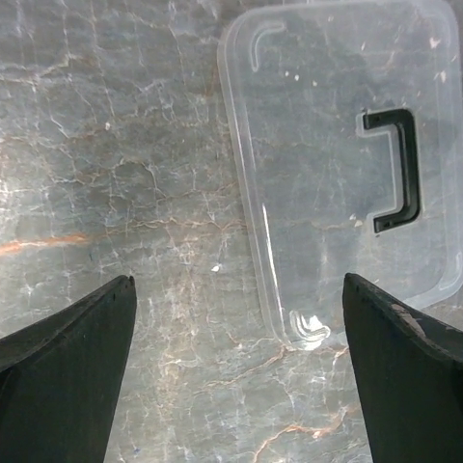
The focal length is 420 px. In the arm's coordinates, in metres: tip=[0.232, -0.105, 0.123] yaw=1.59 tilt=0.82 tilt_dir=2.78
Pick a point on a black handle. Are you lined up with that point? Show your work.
Black handle: pixel (396, 118)
Going straight down, the gripper lands at: (169, 241)
Offset right in the picture ≈ 0.145 m
Offset up in the picture ≈ 0.076 m
Picture right, in the arm's axes = (cos(yaw), sin(yaw)) = (cos(1.59), sin(1.59)) = (-0.019, 1.000)
Picture up, in the arm's axes = (-sin(yaw), cos(yaw)) = (-1.000, -0.019)
Move = offset right × picture right + offset up × picture up = 0.145 × (-0.019, 1.000) + 0.076 × (-1.000, -0.019) = (-0.079, 0.144) m
New position = tip + move = (0.232, -0.105) + (-0.079, 0.144) = (0.153, 0.039) m
Length of the move = √((-0.079)² + 0.144²) = 0.164 m
Lined up (within 0.02 m)? 0.164 ≥ 0.02, so no
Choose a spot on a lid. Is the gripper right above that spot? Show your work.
Lid: pixel (340, 69)
Going straight down, the gripper lands at: (169, 241)
Offset right in the picture ≈ 0.117 m
Offset up in the picture ≈ 0.109 m
Picture right, in the arm's axes = (cos(yaw), sin(yaw)) = (cos(1.59), sin(1.59)) = (-0.019, 1.000)
Picture up, in the arm's axes = (-sin(yaw), cos(yaw)) = (-1.000, -0.019)
Move = offset right × picture right + offset up × picture up = 0.117 × (-0.019, 1.000) + 0.109 × (-1.000, -0.019) = (-0.111, 0.115) m
New position = tip + move = (0.232, -0.105) + (-0.111, 0.115) = (0.121, 0.010) m
Length of the move = √((-0.111)² + 0.115²) = 0.160 m
Lined up (within 0.02 m)? 0.160 ≥ 0.02, so no
